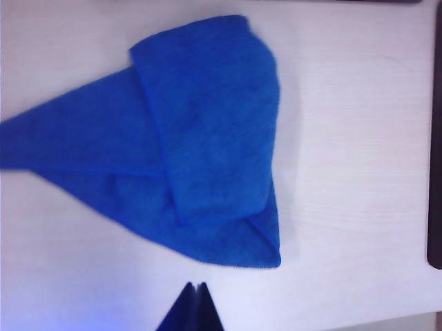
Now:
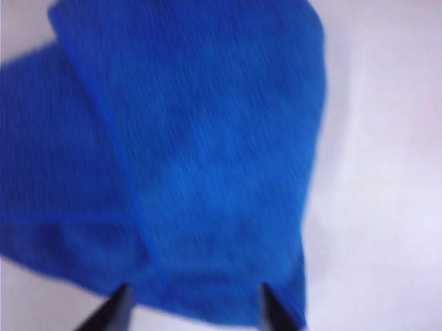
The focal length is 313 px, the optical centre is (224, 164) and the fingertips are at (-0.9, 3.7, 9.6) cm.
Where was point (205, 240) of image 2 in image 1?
[207, 184]
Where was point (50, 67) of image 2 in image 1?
[125, 80]
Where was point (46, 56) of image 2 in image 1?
[123, 74]
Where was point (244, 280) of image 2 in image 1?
[232, 211]
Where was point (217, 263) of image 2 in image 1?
[214, 200]
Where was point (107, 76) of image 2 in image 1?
[156, 85]
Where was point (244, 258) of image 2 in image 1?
[231, 196]
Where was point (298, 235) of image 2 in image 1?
[267, 181]
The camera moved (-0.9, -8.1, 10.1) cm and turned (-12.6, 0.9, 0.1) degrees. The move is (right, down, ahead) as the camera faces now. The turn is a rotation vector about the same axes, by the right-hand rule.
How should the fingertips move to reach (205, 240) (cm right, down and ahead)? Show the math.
In image 1: (207, 184)
Lens distortion: small
Without the rotation = (207, 184) rotated by (12.6, -0.9, -0.1) degrees = (202, 115)
Parallax in y = 115 - 240 = -125 px
Pixels from centre = 115 - 164 = -49 px
Depth = (focal length · move down - pixels from centre · move ahead) / parallax = (313 · (-8.1) - (-49) · 10.1) / (-125) = (-2535.3 - (-494.9)) / (-125) = -2040.4 / (-125) = 16.3 cm
Right of the camera = (x - centre x) · depth / focal length = (205 - 224) · 16.3 / 313 = -1.0 cm
Down from the camera = (y - centre y) · depth / focal length = (240 - 164) · 16.3 / 313 = 4.0 cm
From the fingertips = (right, down, depth) - fingertips = (-1.0, 4.0, 16.3) - (-0.9, 3.7, 9.6) = (-0.1, 0.3, 6.7) cm
Is that point where the fingertips would close? no
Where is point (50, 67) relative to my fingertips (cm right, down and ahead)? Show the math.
In image 1: (125, 80)
Lens distortion: small
Without the rotation = (125, 80) rotated by (12.6, -0.9, -0.1) degrees = (110, 0)
Parallax in y = 0 - 67 = -67 px
Pixels from centre = 0 - 164 = -164 px
Depth = (focal length · move down - pixels from centre · move ahead) / parallax = (313 · (-8.1) - (-164) · 10.1) / (-67) = (-2535.3 - (-1656.4)) / (-67) = -878.9 / (-67) = 13.1 cm
Right of the camera = (x - centre x) · depth / focal length = (50 - 224) · 13.1 / 313 = -7.3 cm
Down from the camera = (y - centre y) · depth / focal length = (67 - 164) · 13.1 / 313 = -4.1 cm
From the fingertips = (right, down, depth) - fingertips = (-7.3, -4.1, 13.1) - (-0.9, 3.7, 9.6) = (-6.4, -7.8, 3.5) cm
Is that point where the fingertips would close? no
